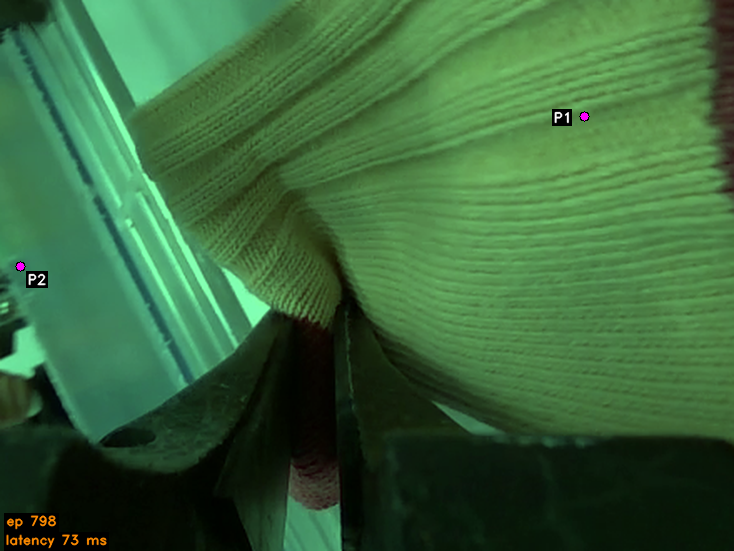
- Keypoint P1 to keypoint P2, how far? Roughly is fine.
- roughly 0.57 m
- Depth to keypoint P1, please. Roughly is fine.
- roughly 0.08 m
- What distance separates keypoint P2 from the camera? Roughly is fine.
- roughly 0.55 m
